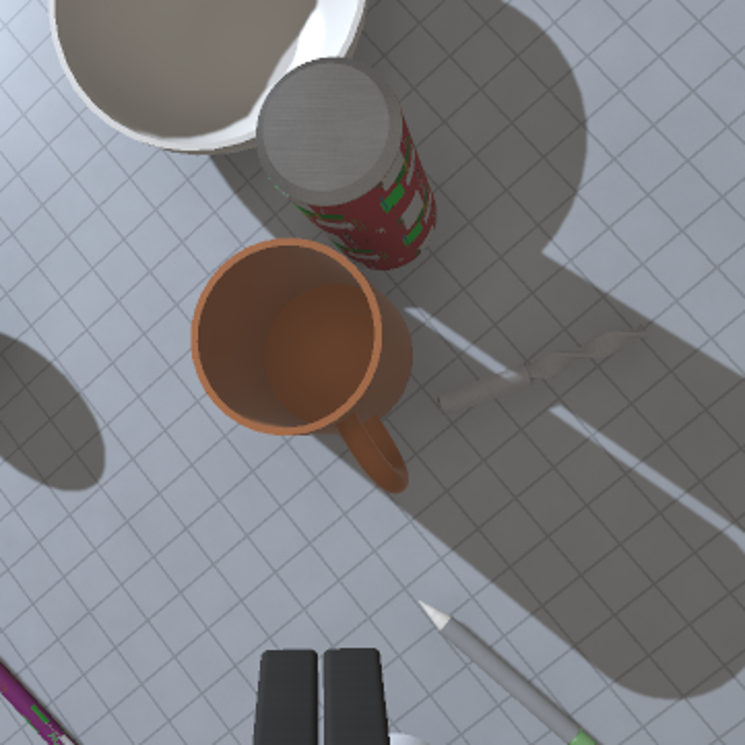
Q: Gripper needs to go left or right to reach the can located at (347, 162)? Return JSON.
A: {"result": "right"}
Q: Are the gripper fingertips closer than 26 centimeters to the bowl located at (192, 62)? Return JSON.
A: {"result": false}
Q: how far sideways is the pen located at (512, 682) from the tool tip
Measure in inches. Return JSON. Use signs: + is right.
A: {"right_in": 3.5}
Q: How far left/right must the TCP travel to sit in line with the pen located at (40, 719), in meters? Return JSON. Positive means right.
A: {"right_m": -0.148}
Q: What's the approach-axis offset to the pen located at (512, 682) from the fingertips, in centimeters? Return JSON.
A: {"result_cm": 21.4}
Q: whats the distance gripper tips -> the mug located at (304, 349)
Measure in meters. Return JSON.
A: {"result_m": 0.303}
